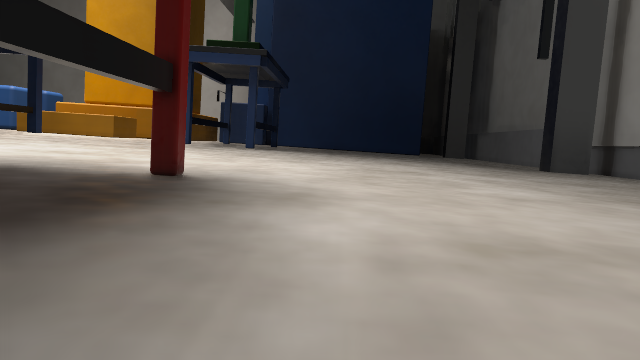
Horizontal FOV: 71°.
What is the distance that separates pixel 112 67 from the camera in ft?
2.304

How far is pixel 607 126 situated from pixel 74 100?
933.6 cm

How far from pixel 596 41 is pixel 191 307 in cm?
335.1

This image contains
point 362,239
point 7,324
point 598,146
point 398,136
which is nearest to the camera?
point 7,324

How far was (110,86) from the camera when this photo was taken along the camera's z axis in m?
5.199

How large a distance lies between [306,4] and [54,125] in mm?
3459

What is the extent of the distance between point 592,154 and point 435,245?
331.0 centimetres

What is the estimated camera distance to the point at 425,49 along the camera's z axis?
6.011 m

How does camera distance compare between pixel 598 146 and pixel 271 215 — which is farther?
pixel 598 146

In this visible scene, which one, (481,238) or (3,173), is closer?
(481,238)

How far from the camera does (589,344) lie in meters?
0.235

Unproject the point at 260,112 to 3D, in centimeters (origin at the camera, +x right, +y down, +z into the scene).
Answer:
(-79.9, -90.6, 598.8)

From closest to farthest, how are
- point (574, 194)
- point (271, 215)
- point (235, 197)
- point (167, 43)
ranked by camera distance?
point (271, 215) → point (235, 197) → point (167, 43) → point (574, 194)

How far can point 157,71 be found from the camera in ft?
2.856

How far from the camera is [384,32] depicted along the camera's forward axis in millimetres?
6019

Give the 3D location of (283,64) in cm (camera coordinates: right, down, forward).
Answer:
(-50.1, -158.5, 611.9)

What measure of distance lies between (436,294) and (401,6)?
625.2 cm

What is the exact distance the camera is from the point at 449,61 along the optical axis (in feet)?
27.889

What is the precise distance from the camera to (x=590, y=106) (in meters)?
2.905

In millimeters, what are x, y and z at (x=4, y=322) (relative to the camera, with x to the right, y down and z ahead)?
(-152, 69, 214)

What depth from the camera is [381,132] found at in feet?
20.111

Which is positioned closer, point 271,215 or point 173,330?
point 173,330

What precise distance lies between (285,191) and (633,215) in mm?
650
